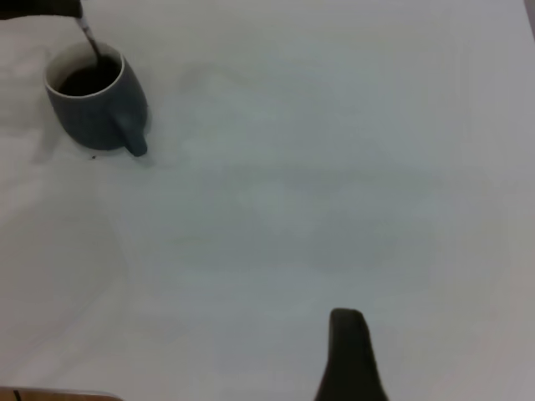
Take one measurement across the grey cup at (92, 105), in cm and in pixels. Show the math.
Actual span ≈ 8.9 cm
Edge pixels: (60, 121), (139, 85)
Apparent span = sqrt((139 - 60)^2 + (121 - 85)^2) = 87 px
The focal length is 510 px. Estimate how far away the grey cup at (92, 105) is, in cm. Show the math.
Distance = focal length * actual span / apparent span = 510 * 8.9 / 87 = 52.2 cm
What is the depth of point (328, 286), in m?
0.487
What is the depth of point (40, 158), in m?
0.556
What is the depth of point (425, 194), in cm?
53.8
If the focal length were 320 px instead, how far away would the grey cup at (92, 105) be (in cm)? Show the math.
Distance = focal length * actual span / apparent span = 320 * 8.9 / 87 = 32.7 cm
